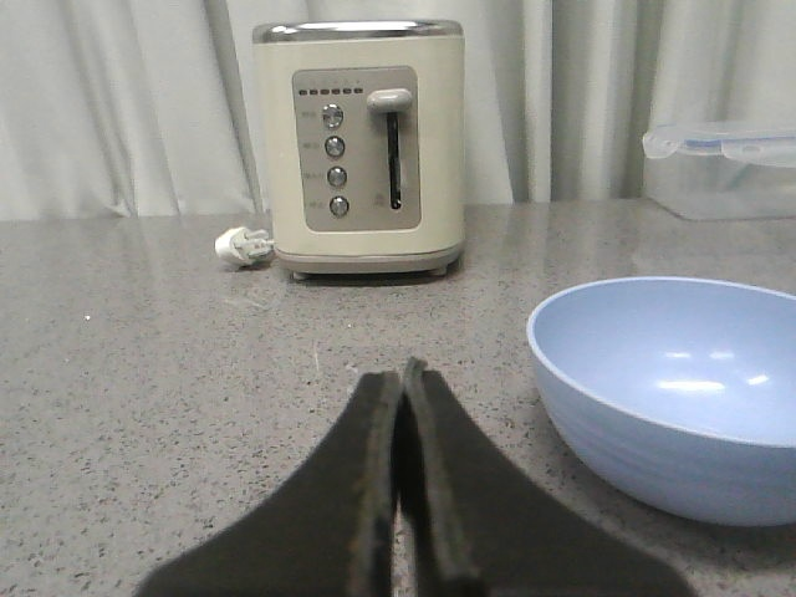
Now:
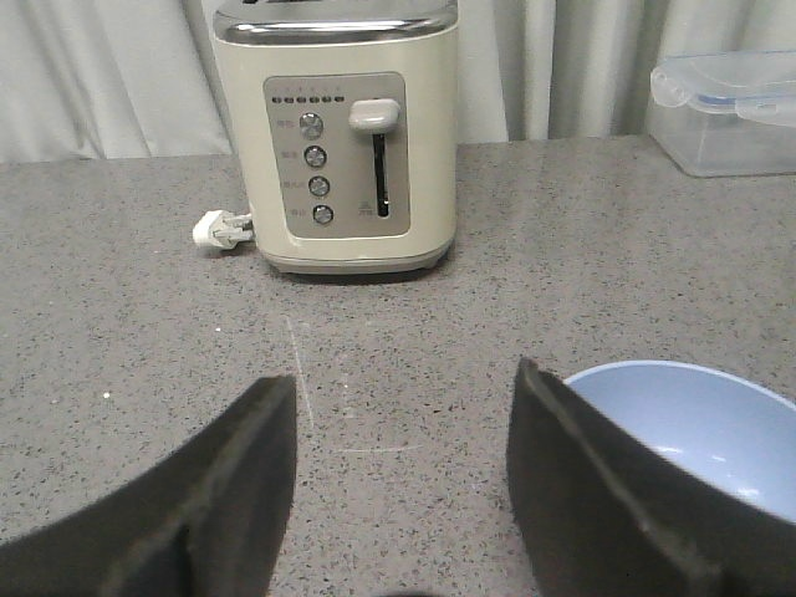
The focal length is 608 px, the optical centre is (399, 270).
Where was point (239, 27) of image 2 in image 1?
[273, 30]
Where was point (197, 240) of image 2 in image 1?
[218, 251]
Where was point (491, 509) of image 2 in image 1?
[502, 427]
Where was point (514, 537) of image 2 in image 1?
[526, 446]
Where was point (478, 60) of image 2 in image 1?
[483, 126]
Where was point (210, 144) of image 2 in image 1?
[236, 203]
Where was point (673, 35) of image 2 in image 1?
[660, 109]
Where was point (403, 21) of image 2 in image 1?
[415, 23]
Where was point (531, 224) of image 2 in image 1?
[537, 249]
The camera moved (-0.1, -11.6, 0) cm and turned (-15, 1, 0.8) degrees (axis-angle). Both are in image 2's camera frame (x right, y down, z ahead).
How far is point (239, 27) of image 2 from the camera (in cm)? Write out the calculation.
Same point in image 1: (273, 30)
Lens distortion: small
Corrected for the turn = (273, 30) rotated by (15, -1, -0.8) degrees = (236, -180)
Disparity in y = -180 − 27 = -207 px
Pixels from centre = -180 − 270 = -450 px
Depth = (focal length × move down − pixels from centre × move ahead) / disparity = (608 × (-11.6) − (-450) × 0) / (-207) = (-7052.8 − 0) / (-207) = -7052.8 / (-207) = 34.1 cm
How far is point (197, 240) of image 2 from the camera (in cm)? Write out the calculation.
Same point in image 1: (218, 251)
Lens distortion: small
Corrected for the turn = (218, 251) rotated by (15, -1, -0.8) degrees = (197, 89)
Disparity in y = 89 − 240 = -151 px
Pixels from centre = 89 − 270 = -181 px
Depth = (focal length × move down − pixels from centre × move ahead) / disparity = (608 × (-11.6) − (-181) × 0) / (-151) = (-7052.8 − 0) / (-151) = -7052.8 / (-151) = 46.7 cm
